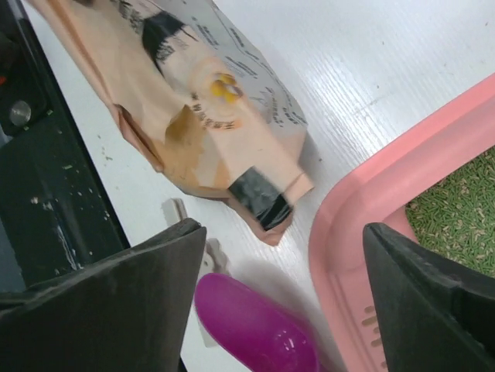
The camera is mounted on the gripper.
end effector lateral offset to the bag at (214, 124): 1.3 in left
